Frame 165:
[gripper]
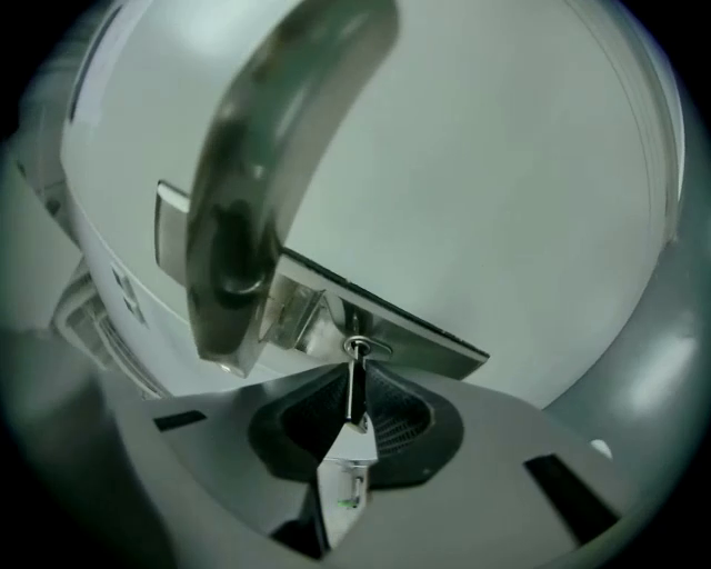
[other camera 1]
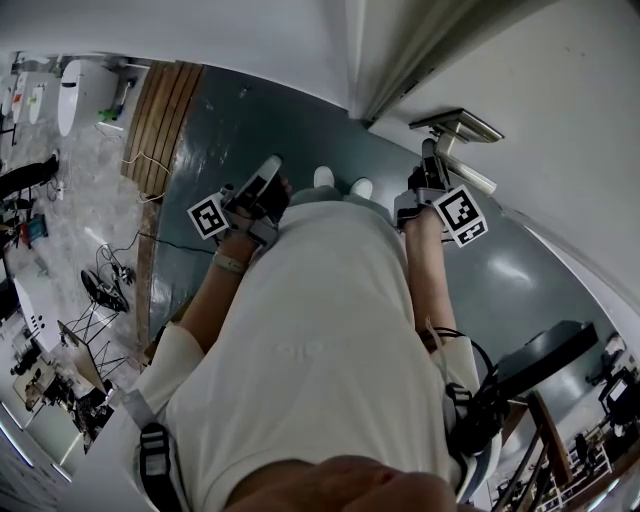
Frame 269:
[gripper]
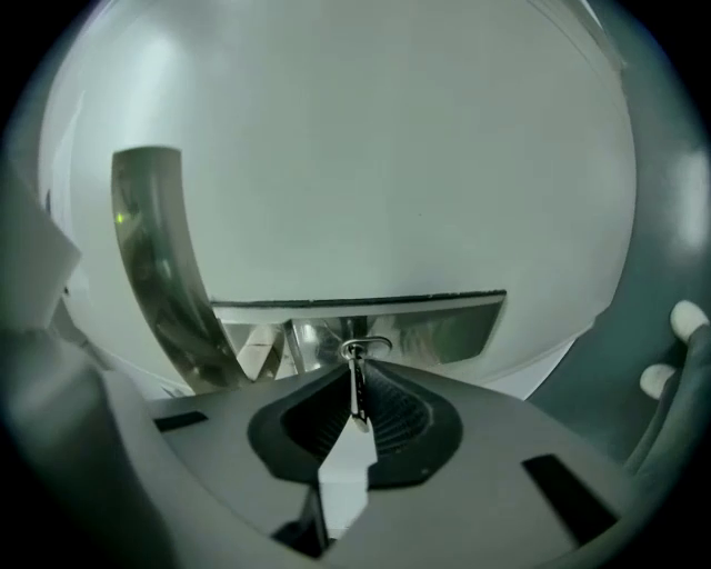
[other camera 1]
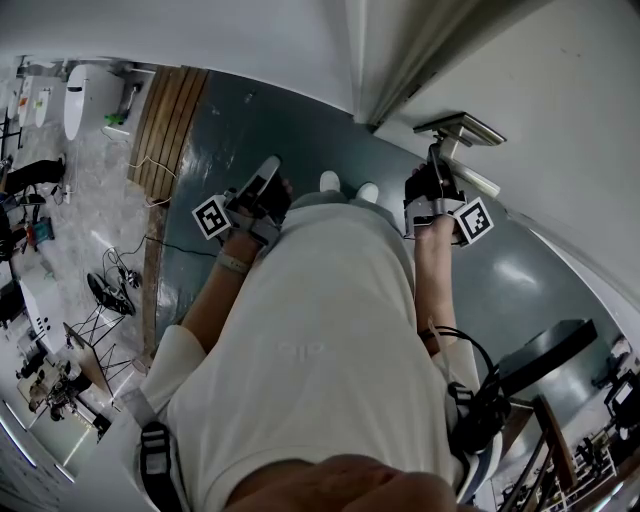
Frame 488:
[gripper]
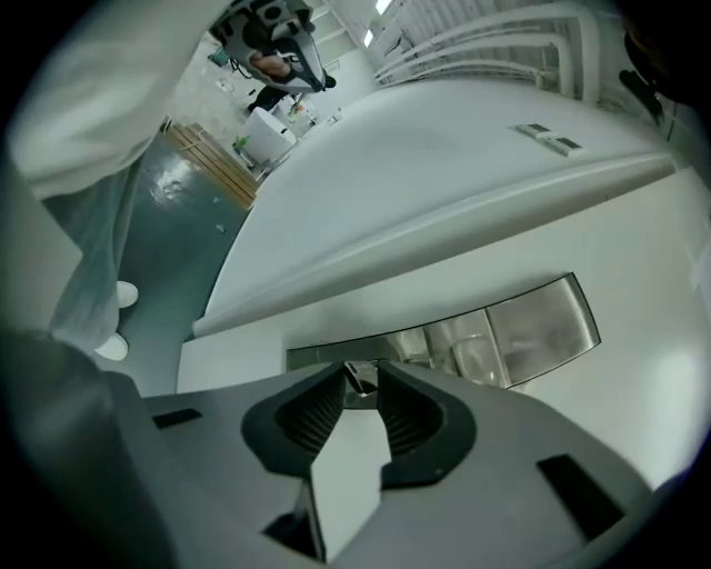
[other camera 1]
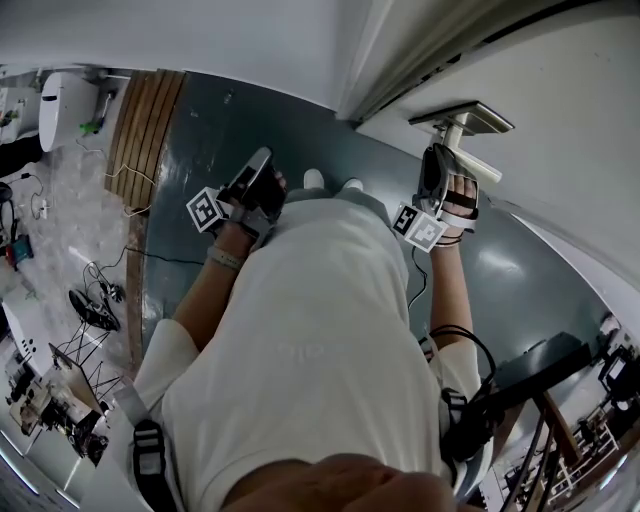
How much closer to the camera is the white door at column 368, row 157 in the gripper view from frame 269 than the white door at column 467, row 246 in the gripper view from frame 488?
0.108 m

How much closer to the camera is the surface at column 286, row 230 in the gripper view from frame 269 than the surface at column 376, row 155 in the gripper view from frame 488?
0.404 m

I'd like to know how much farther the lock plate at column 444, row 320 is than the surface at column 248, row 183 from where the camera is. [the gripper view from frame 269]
0.053 m

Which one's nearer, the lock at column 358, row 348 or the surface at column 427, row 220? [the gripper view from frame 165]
The surface at column 427, row 220

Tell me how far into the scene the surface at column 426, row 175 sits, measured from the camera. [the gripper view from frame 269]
0.104 m

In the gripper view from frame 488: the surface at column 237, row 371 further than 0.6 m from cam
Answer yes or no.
No

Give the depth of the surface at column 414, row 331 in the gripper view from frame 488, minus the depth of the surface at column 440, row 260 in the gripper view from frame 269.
0.045 m

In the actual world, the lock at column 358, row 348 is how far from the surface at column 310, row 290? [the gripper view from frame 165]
0.064 m

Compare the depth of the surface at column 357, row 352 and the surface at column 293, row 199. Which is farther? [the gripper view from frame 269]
The surface at column 357, row 352

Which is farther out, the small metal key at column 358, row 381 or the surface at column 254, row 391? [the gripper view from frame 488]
The small metal key at column 358, row 381

